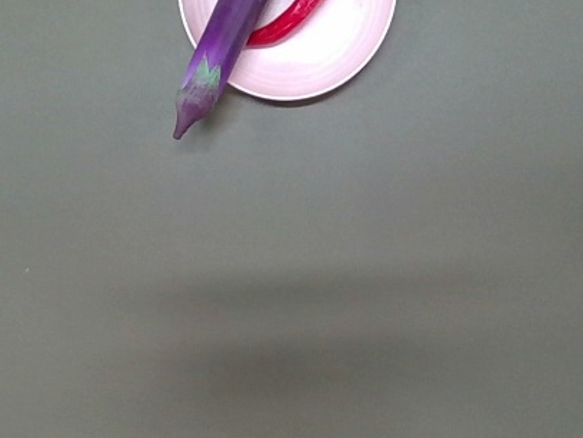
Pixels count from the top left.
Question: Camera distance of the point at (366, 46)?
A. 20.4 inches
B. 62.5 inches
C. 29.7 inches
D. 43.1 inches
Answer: A

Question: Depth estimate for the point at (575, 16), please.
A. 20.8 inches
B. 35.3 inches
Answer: A

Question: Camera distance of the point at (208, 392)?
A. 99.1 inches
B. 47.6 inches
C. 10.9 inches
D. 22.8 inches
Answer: D

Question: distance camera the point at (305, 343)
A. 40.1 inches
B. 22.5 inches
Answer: B

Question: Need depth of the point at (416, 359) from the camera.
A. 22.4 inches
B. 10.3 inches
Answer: A

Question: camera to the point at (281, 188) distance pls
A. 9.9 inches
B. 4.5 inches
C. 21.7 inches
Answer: C

